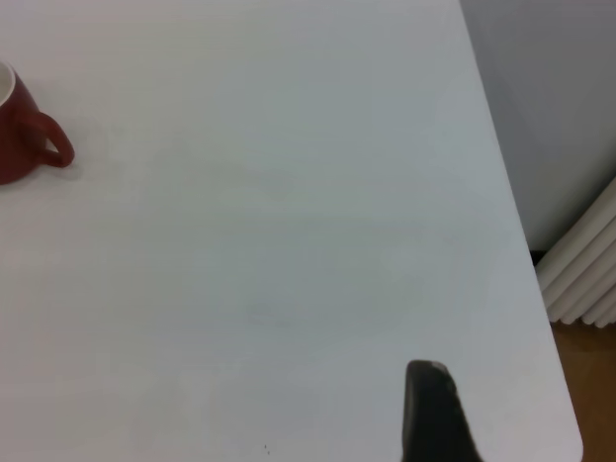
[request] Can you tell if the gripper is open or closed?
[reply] No, too little of it is visible
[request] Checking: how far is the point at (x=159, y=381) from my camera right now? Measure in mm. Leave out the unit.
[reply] 486
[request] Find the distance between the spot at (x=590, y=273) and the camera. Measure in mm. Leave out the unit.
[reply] 1348
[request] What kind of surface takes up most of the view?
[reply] A plain white tabletop
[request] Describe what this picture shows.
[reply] A mostly bare white tabletop has a dark red mug partly in view at the upper left and a black gripper part at the bottom edge, with a grey surface, something pale and ridged, and a brown floor beyond the table on the right.
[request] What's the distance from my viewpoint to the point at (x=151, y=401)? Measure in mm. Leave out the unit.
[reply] 477
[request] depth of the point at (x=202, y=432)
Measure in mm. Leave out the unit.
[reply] 468
